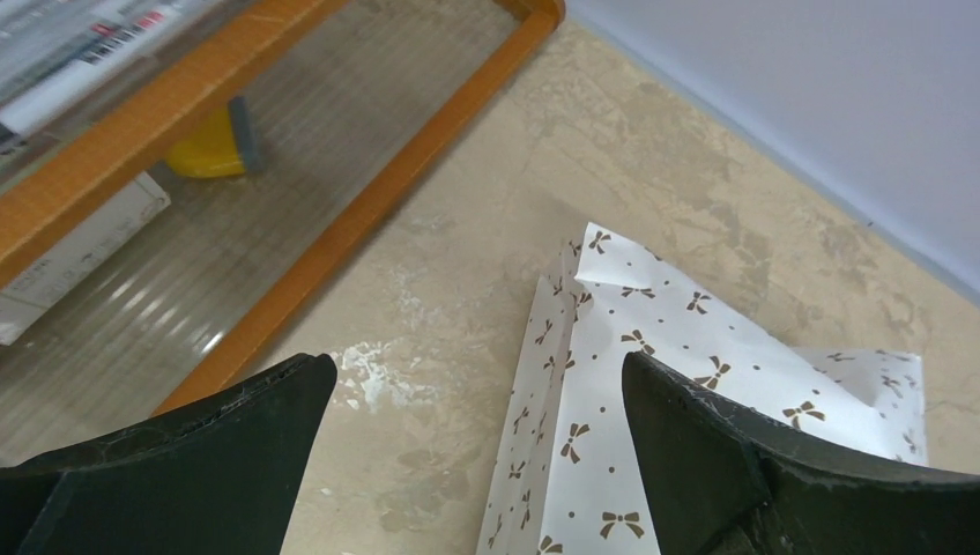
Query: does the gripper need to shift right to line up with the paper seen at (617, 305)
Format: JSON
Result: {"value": true}
